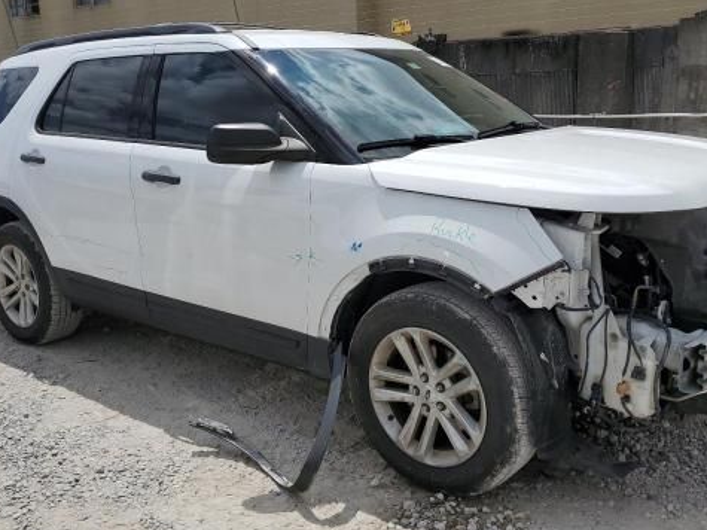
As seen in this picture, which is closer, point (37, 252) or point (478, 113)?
point (478, 113)

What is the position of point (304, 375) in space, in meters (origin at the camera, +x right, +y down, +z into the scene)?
(-0.28, 0.63, 4.47)

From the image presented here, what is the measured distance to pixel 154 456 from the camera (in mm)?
3701

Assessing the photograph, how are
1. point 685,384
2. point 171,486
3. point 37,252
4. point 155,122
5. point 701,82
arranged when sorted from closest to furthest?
point 685,384, point 171,486, point 155,122, point 37,252, point 701,82

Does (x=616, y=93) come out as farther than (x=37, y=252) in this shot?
Yes

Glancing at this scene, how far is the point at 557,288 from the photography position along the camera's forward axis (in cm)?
283

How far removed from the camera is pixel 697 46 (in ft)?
23.1

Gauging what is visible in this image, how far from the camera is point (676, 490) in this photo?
10.6ft

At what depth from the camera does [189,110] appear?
156 inches

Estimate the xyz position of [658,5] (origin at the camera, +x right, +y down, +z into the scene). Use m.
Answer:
(4.37, -3.72, 11.01)

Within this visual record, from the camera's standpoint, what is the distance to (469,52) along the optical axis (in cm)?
872

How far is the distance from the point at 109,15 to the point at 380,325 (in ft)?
61.3

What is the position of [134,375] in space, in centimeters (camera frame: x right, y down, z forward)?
(-129, 65, 465)

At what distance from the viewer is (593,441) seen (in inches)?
139

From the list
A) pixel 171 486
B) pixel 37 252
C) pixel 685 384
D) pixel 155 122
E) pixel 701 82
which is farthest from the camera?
pixel 701 82

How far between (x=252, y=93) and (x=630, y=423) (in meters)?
2.37

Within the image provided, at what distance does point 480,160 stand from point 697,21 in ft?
16.3

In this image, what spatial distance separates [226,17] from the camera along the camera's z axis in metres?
16.8

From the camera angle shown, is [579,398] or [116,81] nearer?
[579,398]

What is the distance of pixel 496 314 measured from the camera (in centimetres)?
294

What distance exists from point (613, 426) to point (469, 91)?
1.91 meters

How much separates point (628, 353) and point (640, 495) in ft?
2.49

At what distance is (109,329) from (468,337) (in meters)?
3.27
